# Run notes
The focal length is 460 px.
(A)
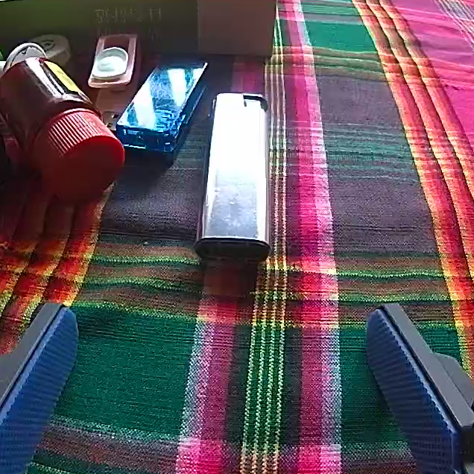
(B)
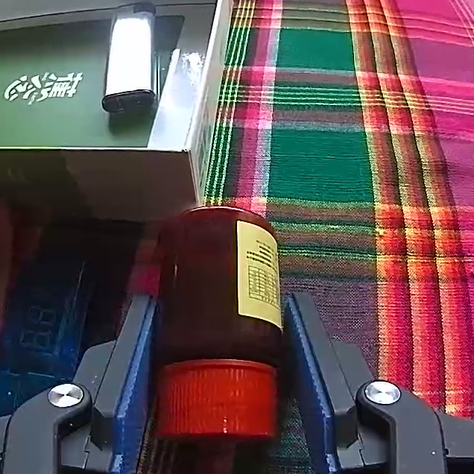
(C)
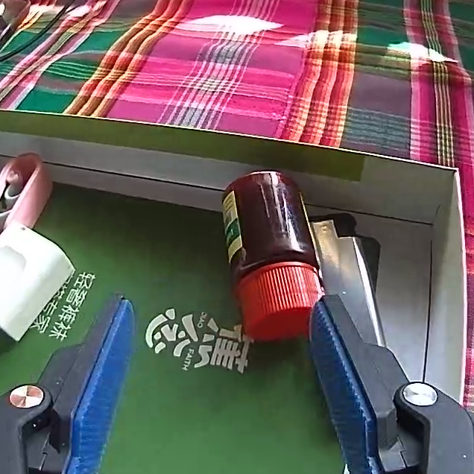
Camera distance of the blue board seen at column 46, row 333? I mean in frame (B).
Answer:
Somewhere near 0.116 meters.
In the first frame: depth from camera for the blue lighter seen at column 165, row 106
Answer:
I'd say 0.171 meters.
